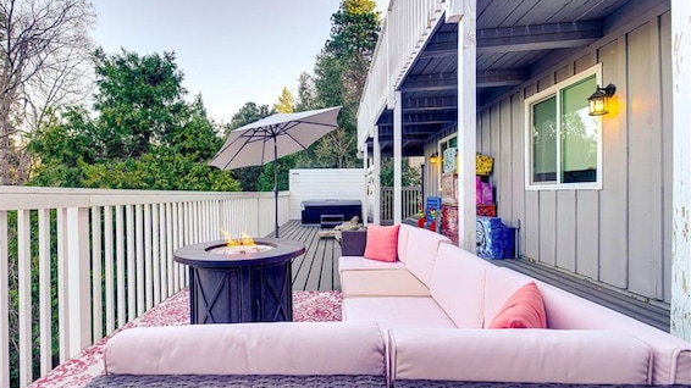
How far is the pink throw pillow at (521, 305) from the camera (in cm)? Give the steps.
Edges: (487, 326), (547, 326)
Physical size ≈ 21.2 cm
Size in the image = 547 − 487 = 60 px
Focal length ≈ 360 px
Depth = focal length × physical size ÷ size in the image = 360 × 21.2 ÷ 60 = 127.2 cm
